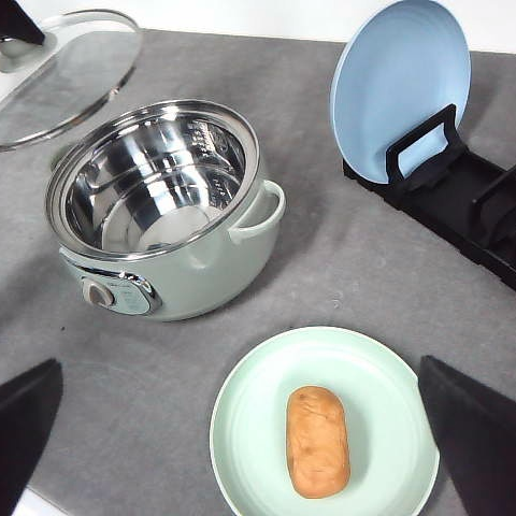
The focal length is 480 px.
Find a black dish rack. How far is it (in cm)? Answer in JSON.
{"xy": [506, 220], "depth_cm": 52.5}
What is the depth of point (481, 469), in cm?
8.8
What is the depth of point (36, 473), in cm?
48.8
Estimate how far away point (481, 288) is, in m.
0.51
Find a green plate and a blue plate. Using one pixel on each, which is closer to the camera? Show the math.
Green plate: pixel (395, 454), depth: about 42.5 cm
Blue plate: pixel (404, 67), depth: about 56.3 cm
Compare the depths: 42.5 < 56.3
Closer to the camera: green plate
